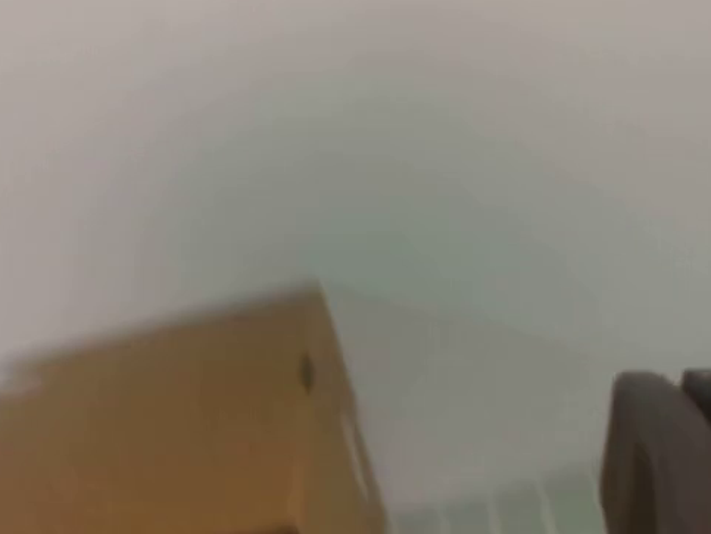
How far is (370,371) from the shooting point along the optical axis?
1.851ft

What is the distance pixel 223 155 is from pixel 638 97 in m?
0.23

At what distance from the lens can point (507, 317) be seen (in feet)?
1.79

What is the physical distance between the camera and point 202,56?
496 mm

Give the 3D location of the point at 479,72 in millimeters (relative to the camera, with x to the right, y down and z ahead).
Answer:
(68, -107, 490)

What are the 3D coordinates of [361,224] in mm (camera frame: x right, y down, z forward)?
(4, -25, 527)

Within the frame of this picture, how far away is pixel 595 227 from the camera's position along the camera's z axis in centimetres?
52.1

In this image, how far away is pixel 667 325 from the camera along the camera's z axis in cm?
54.4

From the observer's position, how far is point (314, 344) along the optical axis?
513 millimetres

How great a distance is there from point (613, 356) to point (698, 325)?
5.2cm

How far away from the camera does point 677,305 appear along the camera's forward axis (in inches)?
21.20

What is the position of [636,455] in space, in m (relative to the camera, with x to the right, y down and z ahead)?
(0.032, 0.021, 0.102)

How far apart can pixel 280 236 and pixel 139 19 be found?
0.15m

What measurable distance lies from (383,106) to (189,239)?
14.3 cm

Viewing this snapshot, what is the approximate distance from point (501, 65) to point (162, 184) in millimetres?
207

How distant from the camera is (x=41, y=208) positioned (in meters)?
0.54

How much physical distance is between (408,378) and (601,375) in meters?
0.12

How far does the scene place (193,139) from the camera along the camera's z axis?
1.688 feet
